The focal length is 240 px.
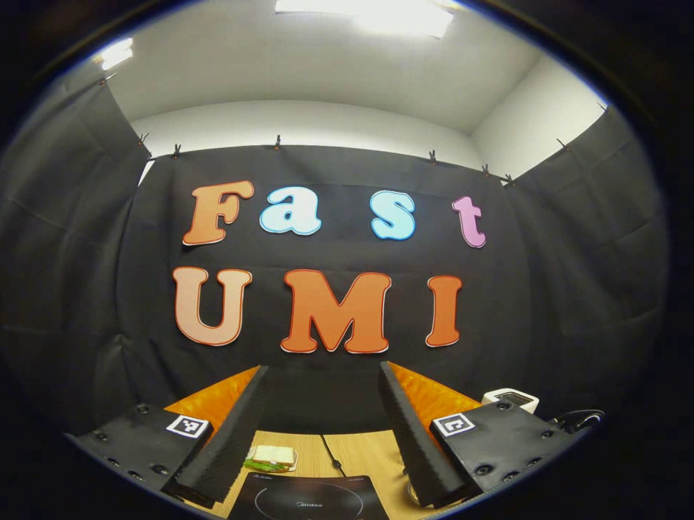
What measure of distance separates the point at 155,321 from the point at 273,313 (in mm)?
505

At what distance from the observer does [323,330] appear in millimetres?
709

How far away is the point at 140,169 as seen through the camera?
0.859 metres

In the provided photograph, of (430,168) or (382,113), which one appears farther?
(382,113)

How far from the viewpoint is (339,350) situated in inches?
27.94

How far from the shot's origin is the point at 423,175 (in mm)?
1040

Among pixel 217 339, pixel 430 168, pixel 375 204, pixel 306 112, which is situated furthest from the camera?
pixel 306 112

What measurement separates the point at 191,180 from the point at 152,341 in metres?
0.901

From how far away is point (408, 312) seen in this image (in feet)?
2.485

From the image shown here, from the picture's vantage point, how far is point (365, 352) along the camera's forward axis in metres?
0.709

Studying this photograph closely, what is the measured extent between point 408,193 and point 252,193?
0.683 metres

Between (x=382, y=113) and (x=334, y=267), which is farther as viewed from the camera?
(x=382, y=113)

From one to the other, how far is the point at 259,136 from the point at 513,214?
2330 millimetres

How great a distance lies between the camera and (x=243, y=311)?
2.300 feet

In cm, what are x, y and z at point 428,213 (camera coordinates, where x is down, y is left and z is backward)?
(-22.2, -34.8, -92.0)

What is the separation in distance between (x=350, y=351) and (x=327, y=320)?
142 mm

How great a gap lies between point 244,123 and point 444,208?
2.384m

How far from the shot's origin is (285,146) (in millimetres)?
1093

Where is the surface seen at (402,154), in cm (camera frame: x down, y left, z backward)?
(-64.3, -31.6, -111.3)

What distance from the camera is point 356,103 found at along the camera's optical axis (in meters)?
2.247

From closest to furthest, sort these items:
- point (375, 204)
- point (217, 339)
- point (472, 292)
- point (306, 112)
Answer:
point (217, 339), point (472, 292), point (375, 204), point (306, 112)

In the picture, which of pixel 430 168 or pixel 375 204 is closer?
pixel 375 204

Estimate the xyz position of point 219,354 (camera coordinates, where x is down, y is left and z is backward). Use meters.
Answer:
(0.378, 0.436, -0.655)
